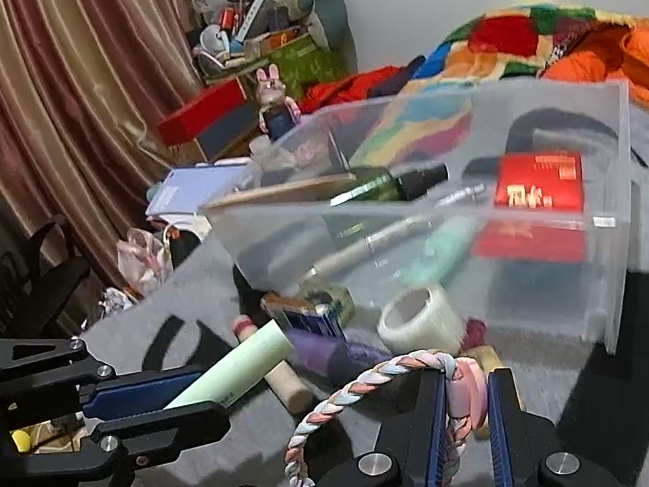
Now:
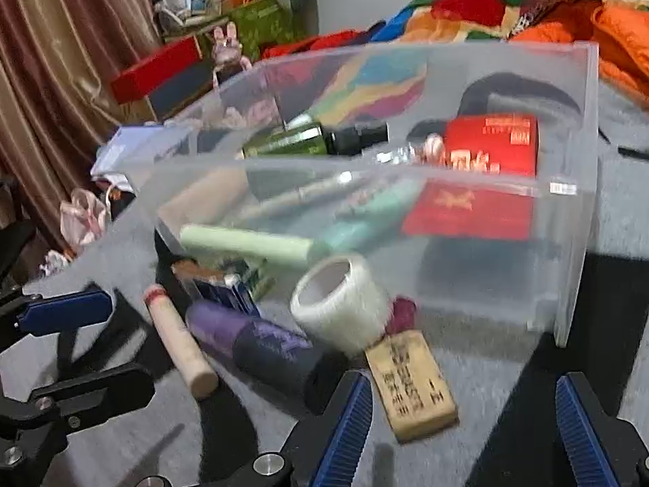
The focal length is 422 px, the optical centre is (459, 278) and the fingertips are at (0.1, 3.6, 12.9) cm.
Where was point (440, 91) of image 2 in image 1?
[486, 127]
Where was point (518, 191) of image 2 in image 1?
[568, 226]
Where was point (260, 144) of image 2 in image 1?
[336, 193]
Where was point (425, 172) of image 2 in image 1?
[486, 212]
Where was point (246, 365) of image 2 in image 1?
[340, 382]
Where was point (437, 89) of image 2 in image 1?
[484, 124]
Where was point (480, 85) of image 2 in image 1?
[524, 120]
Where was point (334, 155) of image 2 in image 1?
[404, 200]
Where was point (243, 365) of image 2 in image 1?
[337, 382]
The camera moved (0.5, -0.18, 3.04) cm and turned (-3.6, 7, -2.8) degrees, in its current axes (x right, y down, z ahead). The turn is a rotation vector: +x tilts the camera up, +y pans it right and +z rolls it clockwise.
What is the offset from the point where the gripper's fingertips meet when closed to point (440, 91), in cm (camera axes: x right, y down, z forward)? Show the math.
Match in image 1: (486, 127)
Lens distortion: too large to triangulate
Depth by eye ≈ 26.8 cm
Right of the camera ≈ -1.3 cm
Down from the camera ≈ -12.7 cm
Offset = (right, down, depth) - fingertips = (-1.3, -12.7, 26.8) - (0.1, 3.6, 12.9) = (-1.4, -16.3, 13.9) cm
Between the fingers? no
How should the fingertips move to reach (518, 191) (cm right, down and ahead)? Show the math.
Match in image 1: (568, 226)
Lens distortion: small
With the camera's turn undone = (568, 226) rotated by (3.6, -7, 2.8) degrees = (518, 204)
Parallax in y = 204 - 191 = 13 px
Pixels from centre = 204 - 278 = -74 px
Depth = (focal length × move down - pixels from centre × move ahead) / parallax = (422 × (-0.18) - (-74) × 3.04) / 13 = (-75.96 - (-224.96)) / 13 = 149 / 13 = 11.5 cm
Right of the camera = (x - centre x) × depth / focal length = (518 - 459) × 11.5 / 422 = 1.6 cm
Down from the camera = (y - centre y) × depth / focal length = (191 - 278) × 11.5 / 422 = -2.4 cm
Offset = (right, down, depth) - fingertips = (1.6, -2.4, 11.5) - (0.1, 3.6, 12.9) = (1.5, -6.0, -1.4) cm
Between the fingers? no
